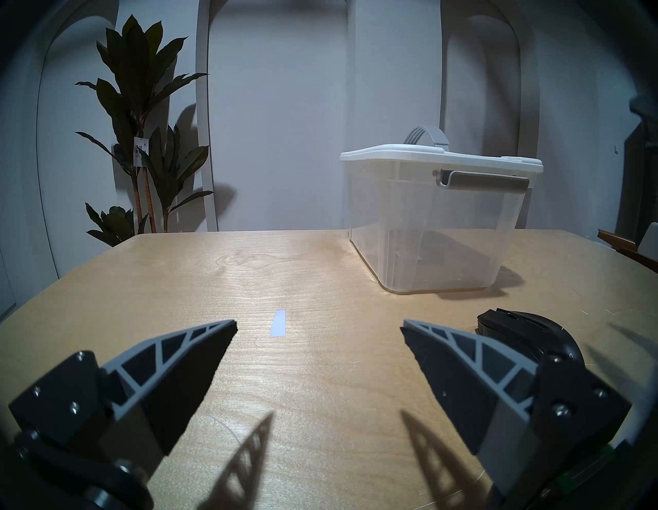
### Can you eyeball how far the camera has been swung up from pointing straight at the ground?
70°

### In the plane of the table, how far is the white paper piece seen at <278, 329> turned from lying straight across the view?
87°

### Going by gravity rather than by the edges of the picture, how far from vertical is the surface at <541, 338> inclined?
82°

